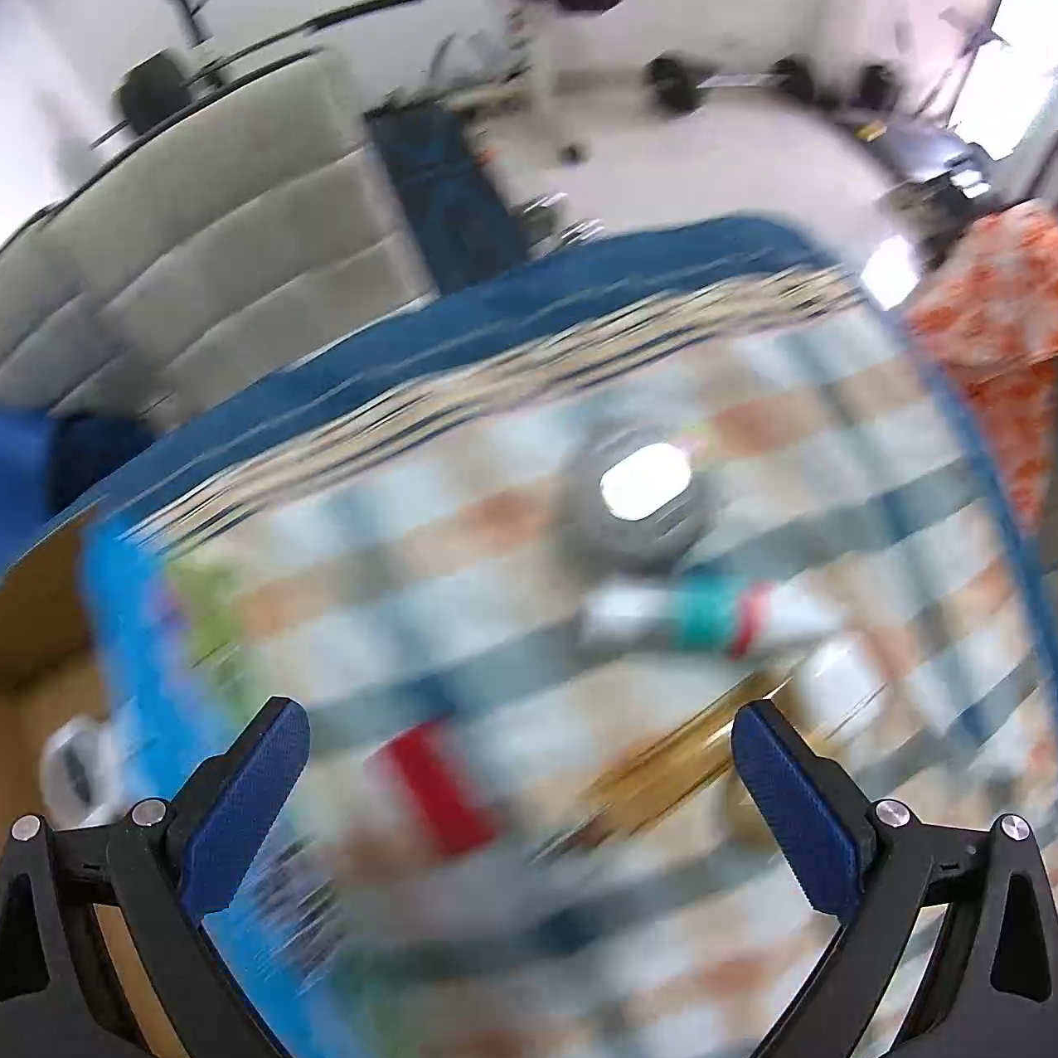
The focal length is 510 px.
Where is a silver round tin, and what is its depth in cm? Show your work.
Pixel: (635, 499)
Endpoints: (560, 504), (712, 491)
Apparent size = √((712 - 560)² + (504 - 491)²) = 153 px
Physical size ≈ 7.2 cm
Depth = focal length · physical size / apparent size = 510 · 7.2 / 153 = 24.0 cm
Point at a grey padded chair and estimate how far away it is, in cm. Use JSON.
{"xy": [208, 267], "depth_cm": 48.2}
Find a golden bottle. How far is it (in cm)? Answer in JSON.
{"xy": [681, 760], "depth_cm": 23.7}
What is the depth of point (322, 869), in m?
0.221
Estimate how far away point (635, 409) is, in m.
0.276
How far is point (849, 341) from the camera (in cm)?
26.2
